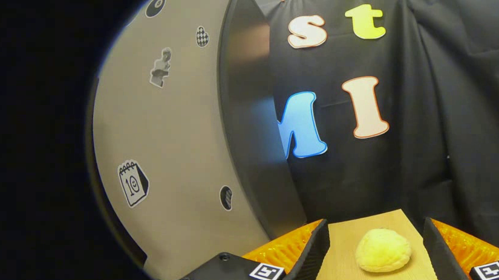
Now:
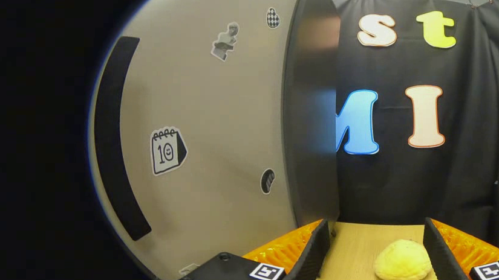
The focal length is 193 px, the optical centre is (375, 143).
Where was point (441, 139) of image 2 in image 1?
[385, 125]
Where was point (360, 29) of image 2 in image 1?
[290, 32]
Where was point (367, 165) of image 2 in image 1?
[319, 164]
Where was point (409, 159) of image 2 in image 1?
[359, 151]
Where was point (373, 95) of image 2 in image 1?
[311, 96]
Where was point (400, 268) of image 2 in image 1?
[381, 257]
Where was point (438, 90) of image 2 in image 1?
[374, 80]
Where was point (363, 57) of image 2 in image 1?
[296, 59]
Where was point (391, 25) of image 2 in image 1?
[321, 24]
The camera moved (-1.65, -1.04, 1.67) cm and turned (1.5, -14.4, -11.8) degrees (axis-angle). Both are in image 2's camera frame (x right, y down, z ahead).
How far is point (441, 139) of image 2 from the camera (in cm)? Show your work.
In image 1: (385, 125)
Lens distortion: small
Without the rotation = (385, 125) rotated by (-1.5, 14.4, 11.8) degrees = (438, 137)
Disparity in x = 438 - 441 = -3 px, too small to triangulate
Estimated depth ~ 83.1 cm
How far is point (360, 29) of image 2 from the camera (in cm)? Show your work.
In image 1: (290, 32)
Lens distortion: too large to triangulate
Estimated depth ~ 83.1 cm
